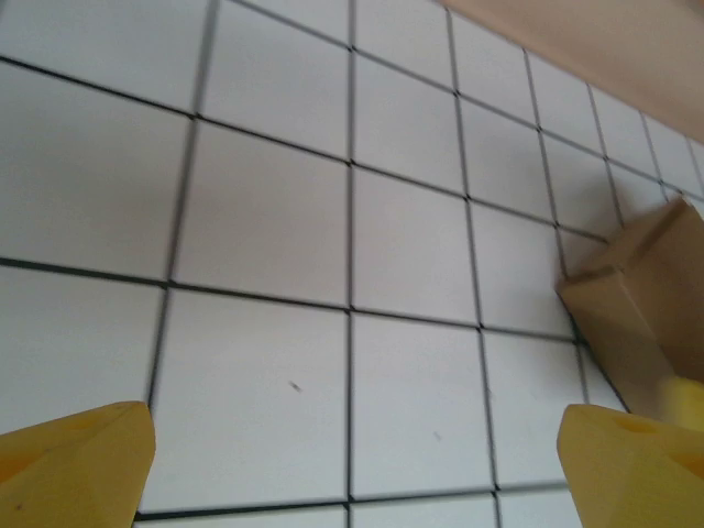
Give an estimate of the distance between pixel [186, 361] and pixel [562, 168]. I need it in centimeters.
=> 36.9 cm
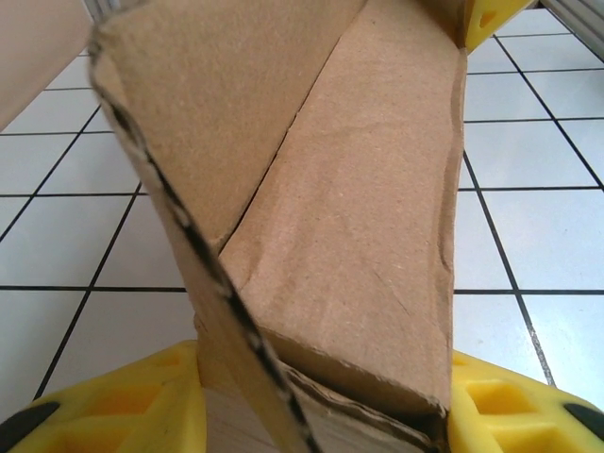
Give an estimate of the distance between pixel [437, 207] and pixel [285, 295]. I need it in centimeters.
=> 4.4 cm
